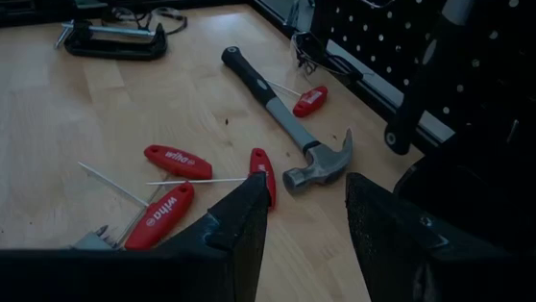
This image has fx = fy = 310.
Wiping the photo from its right edge toward its left edge, which gets reached sooner, the thin metal shaft at pixel <92, 171> or the steel hammer at pixel <327, 162>? Answer: the steel hammer
Tapping the steel hammer at pixel <327, 162> on its right side as the camera sees it: will that move the steel hammer at pixel <327, 162> away from the thin metal shaft at pixel <92, 171>? Answer: no
